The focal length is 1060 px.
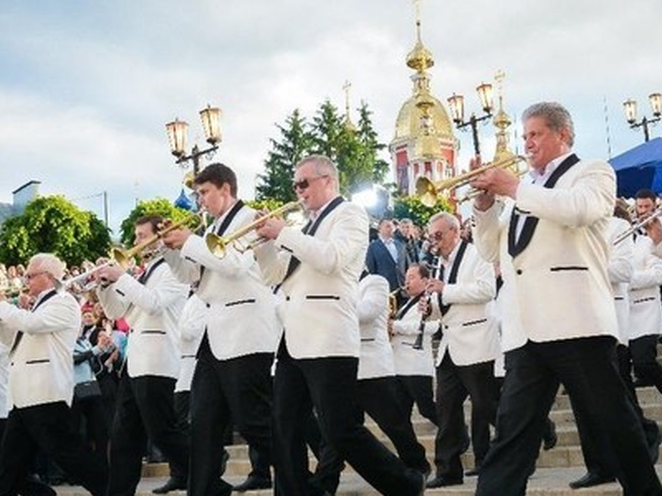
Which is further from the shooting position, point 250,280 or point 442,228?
point 442,228

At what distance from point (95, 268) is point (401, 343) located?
3921 millimetres

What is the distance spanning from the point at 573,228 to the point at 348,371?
181 cm

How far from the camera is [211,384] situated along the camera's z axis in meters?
7.56

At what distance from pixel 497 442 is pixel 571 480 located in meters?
3.67

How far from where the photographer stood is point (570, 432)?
1099 centimetres

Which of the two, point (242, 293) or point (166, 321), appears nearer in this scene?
point (242, 293)

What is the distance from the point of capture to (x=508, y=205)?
626 cm

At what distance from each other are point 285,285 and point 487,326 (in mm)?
3194

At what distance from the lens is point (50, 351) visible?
946 cm

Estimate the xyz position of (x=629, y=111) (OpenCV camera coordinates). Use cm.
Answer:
(948, -433, 3338)

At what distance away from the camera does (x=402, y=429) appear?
9.17 meters

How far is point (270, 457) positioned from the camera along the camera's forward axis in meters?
7.50

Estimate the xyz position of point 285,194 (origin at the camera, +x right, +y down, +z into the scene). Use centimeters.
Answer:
(-303, -359, 7074)

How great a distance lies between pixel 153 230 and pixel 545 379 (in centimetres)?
435

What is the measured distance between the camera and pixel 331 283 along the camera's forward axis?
22.7 feet

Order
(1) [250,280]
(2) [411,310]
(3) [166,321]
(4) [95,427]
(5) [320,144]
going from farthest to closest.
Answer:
1. (5) [320,144]
2. (4) [95,427]
3. (2) [411,310]
4. (3) [166,321]
5. (1) [250,280]

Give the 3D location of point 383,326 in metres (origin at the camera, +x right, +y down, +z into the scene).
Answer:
(0.52, 0.79, 10.61)

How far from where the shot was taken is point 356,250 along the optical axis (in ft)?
22.5

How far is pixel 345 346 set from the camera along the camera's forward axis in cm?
675

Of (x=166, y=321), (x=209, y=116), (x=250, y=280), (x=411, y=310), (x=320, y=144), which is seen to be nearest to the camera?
(x=250, y=280)

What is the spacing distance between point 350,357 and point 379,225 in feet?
45.6

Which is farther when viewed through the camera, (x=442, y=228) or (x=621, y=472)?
(x=442, y=228)
